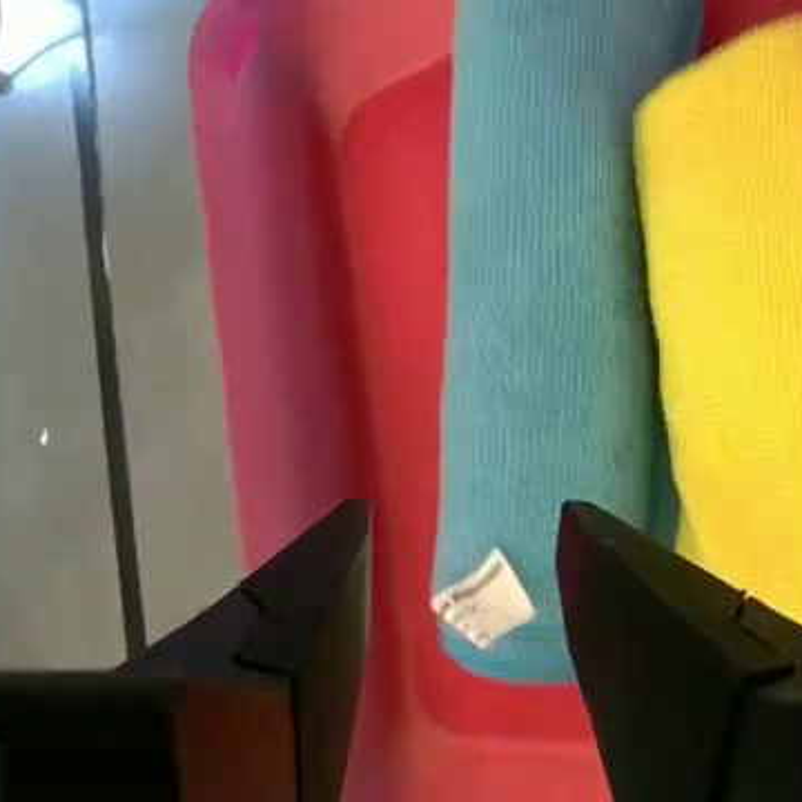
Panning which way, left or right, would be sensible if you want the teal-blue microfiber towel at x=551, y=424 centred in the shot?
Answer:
Right
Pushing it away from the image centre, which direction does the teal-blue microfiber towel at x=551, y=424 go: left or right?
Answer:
Right
